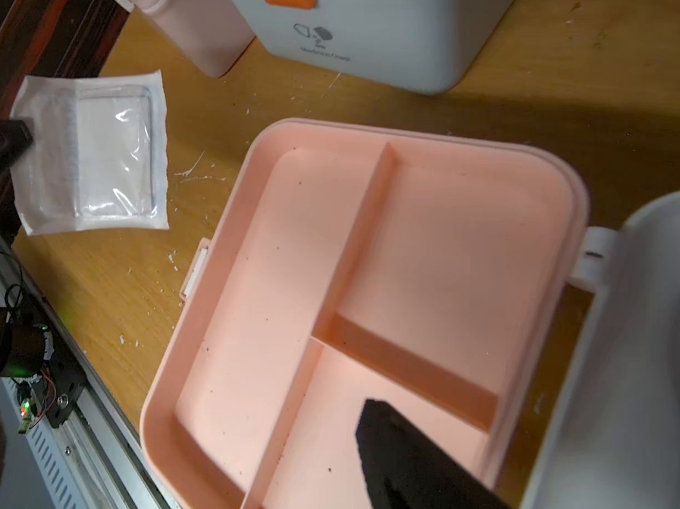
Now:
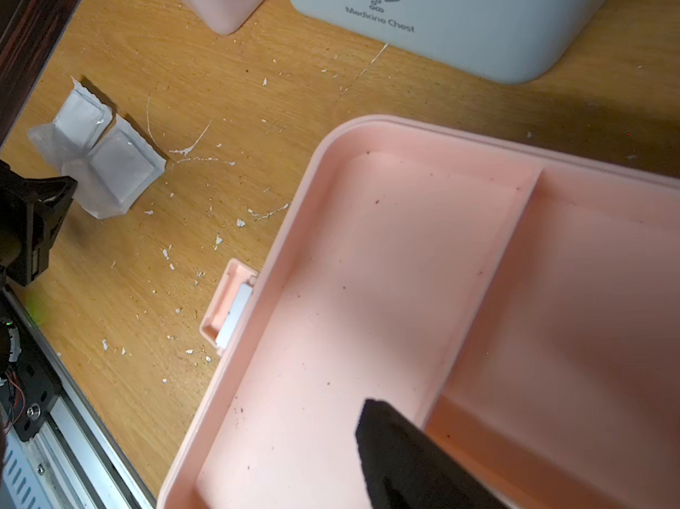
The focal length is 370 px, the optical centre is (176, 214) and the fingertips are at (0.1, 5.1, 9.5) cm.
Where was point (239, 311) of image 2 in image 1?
[199, 267]
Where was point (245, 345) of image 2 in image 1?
[205, 294]
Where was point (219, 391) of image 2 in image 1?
[186, 330]
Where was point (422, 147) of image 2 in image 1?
[320, 139]
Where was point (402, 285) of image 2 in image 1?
[310, 239]
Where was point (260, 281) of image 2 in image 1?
[213, 243]
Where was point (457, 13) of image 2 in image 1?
[372, 44]
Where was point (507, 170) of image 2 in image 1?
[369, 147]
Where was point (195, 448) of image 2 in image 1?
[166, 376]
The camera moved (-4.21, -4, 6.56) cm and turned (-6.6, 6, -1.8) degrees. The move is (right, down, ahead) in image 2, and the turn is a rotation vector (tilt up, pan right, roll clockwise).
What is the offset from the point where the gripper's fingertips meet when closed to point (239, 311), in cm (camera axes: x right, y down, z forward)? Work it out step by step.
In image 1: (199, 267)
Lens distortion: small
Corrected for the turn = (199, 267) rotated by (6.6, -6, 1.8) degrees = (159, 224)
Parallax in y = 224 - 311 = -87 px
Pixels from centre = 224 - 214 = 10 px
Depth = (focal length × move down - pixels from centre × move ahead) / parallax = (370 × (-4) - 10 × 6.56) / (-87) = (-1480 - 65.6) / (-87) = -1545.6 / (-87) = 17.8 cm
Right of the camera ≈ 3.0 cm
Down from the camera ≈ 4.3 cm
Offset = (right, down, depth) - fingertips = (3.0, 4.3, 17.8) - (0.1, 5.1, 9.5) = (2.9, -0.8, 8.3) cm
Between the fingers? no
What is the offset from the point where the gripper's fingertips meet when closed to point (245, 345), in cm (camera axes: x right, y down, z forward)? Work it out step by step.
In image 1: (205, 294)
Lens distortion: small
Corrected for the turn = (205, 294) rotated by (6.6, -6, 1.8) degrees = (164, 250)
Parallax in y = 250 - 345 = -95 px
Pixels from centre = 250 - 214 = 36 px
Depth = (focal length × move down - pixels from centre × move ahead) / parallax = (370 × (-4) - 36 × 6.56) / (-95) = (-1480 - 236.16) / (-95) = -1716.16 / (-95) = 18.1 cm
Right of the camera ≈ 3.4 cm
Down from the camera ≈ 6.0 cm
Offset = (right, down, depth) - fingertips = (3.4, 6.0, 18.1) - (0.1, 5.1, 9.5) = (3.3, 0.9, 8.6) cm
Between the fingers? no
